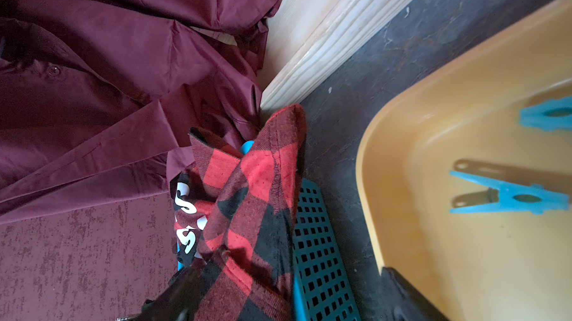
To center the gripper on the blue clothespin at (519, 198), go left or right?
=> Right
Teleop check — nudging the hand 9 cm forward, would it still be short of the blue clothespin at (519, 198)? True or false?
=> False
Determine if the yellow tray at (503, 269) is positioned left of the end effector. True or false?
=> False
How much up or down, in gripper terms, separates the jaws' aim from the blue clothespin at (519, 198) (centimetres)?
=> Up by 0.8 cm
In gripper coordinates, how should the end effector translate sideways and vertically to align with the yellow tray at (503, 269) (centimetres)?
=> Right by 14.2 cm and down by 3.5 cm
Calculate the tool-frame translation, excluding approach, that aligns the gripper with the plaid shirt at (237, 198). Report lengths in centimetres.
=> Left by 4.6 cm and down by 2.4 cm
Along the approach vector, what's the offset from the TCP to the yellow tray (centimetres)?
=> Around 3.4 cm
